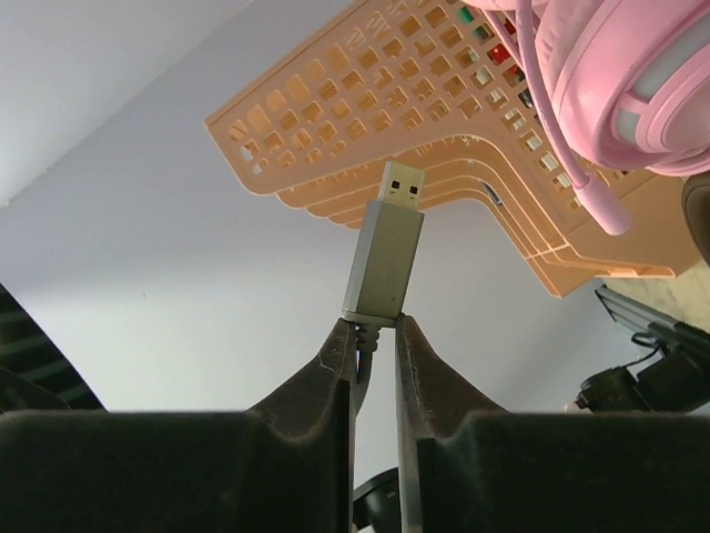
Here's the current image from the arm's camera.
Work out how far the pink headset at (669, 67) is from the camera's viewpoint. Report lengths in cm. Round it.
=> ~13 centimetres
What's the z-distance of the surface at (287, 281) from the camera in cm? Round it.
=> ~88 centimetres
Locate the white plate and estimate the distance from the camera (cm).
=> not visible
